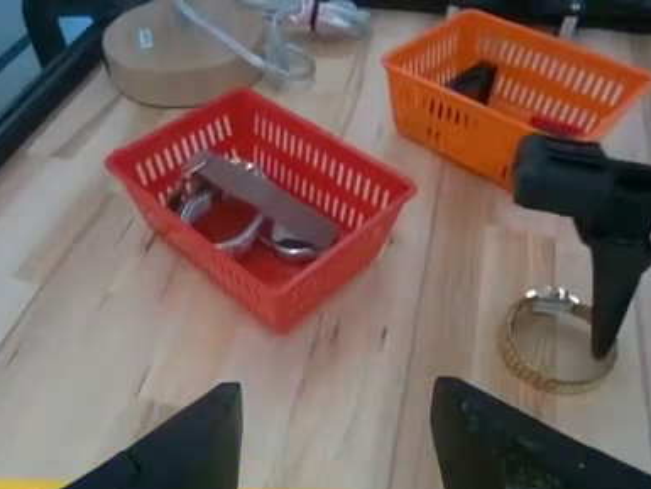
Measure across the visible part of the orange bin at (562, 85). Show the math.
Real span ≈ 15.4 cm
Opposite edges: (386, 57), (600, 138)
Apparent span = sqrt((600 - 386)^2 + (138 - 57)^2) = 229 px
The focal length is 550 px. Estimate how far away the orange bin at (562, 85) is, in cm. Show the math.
Depth = focal length * real span / apparent span = 550 * 15.4 / 229 = 37.0 cm
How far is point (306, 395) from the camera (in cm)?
29.0
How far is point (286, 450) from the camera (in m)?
0.271
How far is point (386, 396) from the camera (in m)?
0.288
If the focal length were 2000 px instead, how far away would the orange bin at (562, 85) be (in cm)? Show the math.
Depth = focal length * real span / apparent span = 2000 * 15.4 / 229 = 134.5 cm
